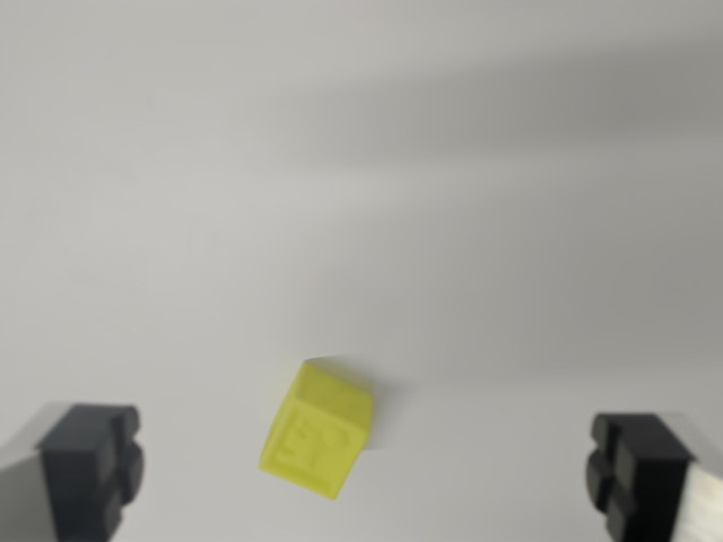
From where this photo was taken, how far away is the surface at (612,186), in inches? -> 14.5 in.
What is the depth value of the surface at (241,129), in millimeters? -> 363 mm.
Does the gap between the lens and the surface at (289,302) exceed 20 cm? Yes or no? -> Yes.
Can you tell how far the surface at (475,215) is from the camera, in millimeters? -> 374 mm.
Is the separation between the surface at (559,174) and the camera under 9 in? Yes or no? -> No.
